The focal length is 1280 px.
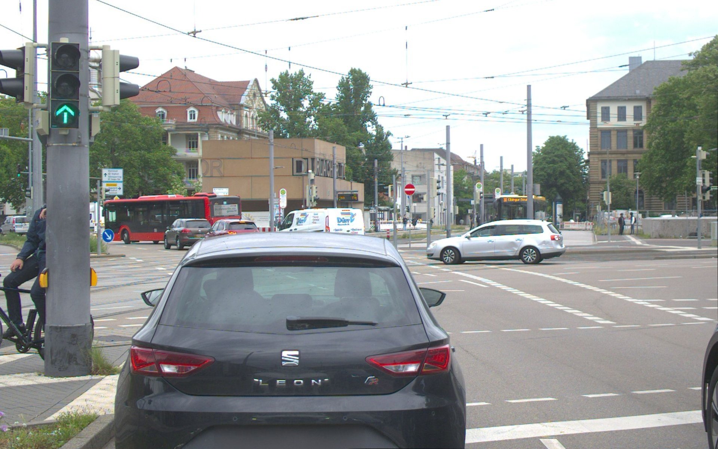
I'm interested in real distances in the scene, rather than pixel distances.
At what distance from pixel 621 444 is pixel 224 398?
163 inches

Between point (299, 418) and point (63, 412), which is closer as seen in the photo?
point (299, 418)

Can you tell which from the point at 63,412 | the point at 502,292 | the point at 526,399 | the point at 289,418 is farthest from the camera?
the point at 502,292

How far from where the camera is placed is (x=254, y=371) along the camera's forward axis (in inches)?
223

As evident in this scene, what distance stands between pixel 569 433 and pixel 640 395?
2.40 m

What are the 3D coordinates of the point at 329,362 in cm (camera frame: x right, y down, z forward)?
(-12, 63, 571)

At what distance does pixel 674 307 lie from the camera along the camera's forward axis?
926 inches

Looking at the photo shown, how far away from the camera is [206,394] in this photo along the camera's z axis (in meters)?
5.65

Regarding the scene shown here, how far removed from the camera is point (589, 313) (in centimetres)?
2189

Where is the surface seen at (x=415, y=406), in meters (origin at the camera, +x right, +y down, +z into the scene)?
(0.26, 0.83, 5.71)

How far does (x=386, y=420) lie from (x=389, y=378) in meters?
0.20

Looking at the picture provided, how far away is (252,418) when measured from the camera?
5682mm

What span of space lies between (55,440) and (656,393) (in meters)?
5.90

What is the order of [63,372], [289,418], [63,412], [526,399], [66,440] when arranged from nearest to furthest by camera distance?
[289,418], [66,440], [63,412], [526,399], [63,372]

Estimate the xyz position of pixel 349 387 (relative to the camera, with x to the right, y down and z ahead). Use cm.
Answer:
(-3, 74, 567)

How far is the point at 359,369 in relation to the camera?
5.68m

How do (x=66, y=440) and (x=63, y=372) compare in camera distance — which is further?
(x=63, y=372)

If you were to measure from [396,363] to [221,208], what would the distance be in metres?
70.7

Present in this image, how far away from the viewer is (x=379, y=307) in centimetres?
583

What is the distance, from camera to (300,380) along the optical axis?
18.7 feet

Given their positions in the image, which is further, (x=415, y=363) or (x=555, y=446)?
(x=555, y=446)

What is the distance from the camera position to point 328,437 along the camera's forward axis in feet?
18.6

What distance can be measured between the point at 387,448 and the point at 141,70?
7486 mm
